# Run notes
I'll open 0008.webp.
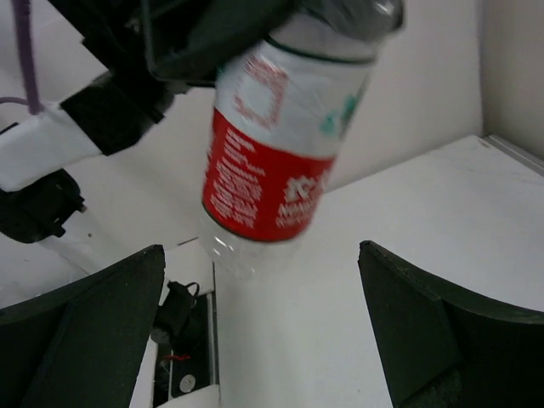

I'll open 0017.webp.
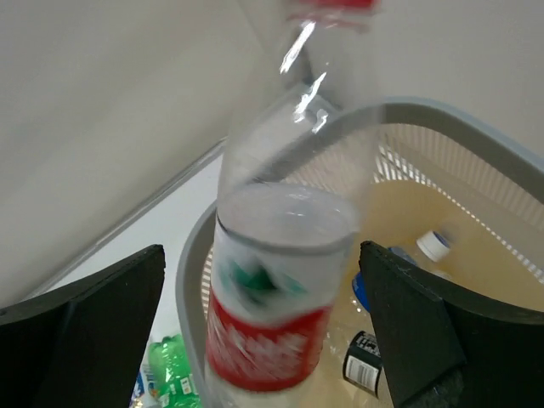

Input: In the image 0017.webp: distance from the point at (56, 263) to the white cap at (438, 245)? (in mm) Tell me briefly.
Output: Just about 835 mm.
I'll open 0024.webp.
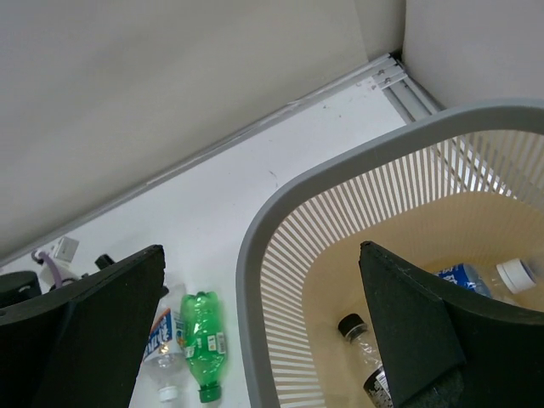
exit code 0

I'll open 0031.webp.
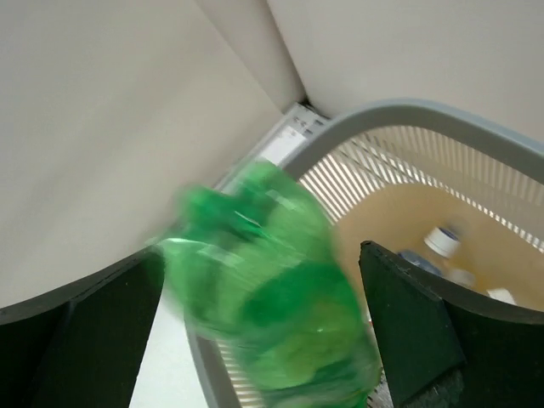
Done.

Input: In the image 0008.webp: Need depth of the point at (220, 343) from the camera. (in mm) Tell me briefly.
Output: Around 615 mm.
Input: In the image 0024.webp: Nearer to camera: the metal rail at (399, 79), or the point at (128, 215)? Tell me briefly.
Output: The metal rail at (399, 79), by the look of it.
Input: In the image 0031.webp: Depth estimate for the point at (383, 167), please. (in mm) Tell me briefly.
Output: Around 310 mm.
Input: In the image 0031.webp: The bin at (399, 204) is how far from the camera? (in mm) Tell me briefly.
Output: Estimated at 343 mm.
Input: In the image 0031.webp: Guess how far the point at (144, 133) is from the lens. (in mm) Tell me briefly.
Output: That's 655 mm.
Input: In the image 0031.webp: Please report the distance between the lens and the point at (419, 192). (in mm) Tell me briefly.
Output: Approximately 325 mm.
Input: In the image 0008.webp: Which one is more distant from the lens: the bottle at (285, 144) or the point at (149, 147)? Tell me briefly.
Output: The more distant is the point at (149, 147).
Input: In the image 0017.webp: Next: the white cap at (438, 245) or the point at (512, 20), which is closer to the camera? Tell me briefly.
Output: That's the point at (512, 20).
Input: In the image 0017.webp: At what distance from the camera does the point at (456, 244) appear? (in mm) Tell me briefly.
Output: About 341 mm from the camera.
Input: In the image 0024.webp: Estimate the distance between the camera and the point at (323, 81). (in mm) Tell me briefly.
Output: It's 726 mm away.
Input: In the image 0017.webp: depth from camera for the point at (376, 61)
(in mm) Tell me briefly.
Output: The camera is 498 mm from the point at (376, 61).
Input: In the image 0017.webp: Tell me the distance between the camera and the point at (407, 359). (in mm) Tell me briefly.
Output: About 96 mm from the camera.
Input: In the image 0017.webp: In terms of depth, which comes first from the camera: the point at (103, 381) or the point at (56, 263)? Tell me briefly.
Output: The point at (103, 381), I think.
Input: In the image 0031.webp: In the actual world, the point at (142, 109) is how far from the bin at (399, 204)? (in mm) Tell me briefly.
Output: approx 504 mm
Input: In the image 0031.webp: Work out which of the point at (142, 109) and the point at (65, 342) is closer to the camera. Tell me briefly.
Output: The point at (65, 342) is the nearer one.
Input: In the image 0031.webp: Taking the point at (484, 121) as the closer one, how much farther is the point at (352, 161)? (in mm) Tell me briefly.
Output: That's about 83 mm.
